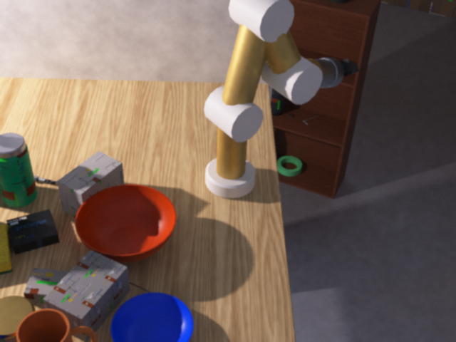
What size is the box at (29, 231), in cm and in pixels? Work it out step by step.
Real size ≈ 8.0 cm
Edge pixels: (11, 237), (54, 225)
Size in the image = √((54 - 11)² + (237 - 225)²) = 45 px
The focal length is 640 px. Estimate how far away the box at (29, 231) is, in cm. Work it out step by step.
Distance = focal length × real size / size in the image = 640 × 8.0 / 45 = 113.8 cm
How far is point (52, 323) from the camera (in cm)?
98.4
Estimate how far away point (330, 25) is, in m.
2.343
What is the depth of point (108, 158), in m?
1.276
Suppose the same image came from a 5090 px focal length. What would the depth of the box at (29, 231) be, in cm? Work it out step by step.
Distance = focal length × real size / size in the image = 5090 × 8.0 / 45 = 904.9 cm
